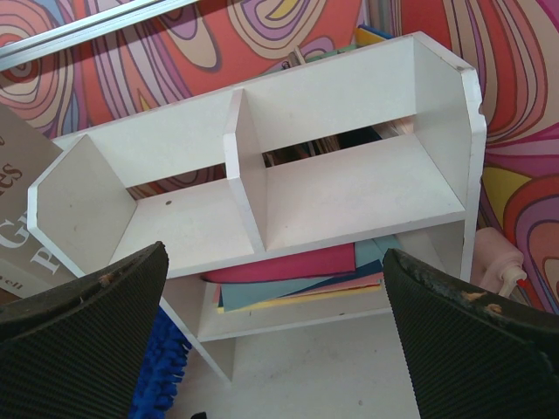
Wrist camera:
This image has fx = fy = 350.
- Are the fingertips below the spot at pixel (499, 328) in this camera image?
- no
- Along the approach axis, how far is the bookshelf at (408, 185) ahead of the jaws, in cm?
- 16.2 cm
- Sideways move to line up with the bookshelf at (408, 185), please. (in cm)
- 13.0 cm to the right
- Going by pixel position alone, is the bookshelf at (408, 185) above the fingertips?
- yes
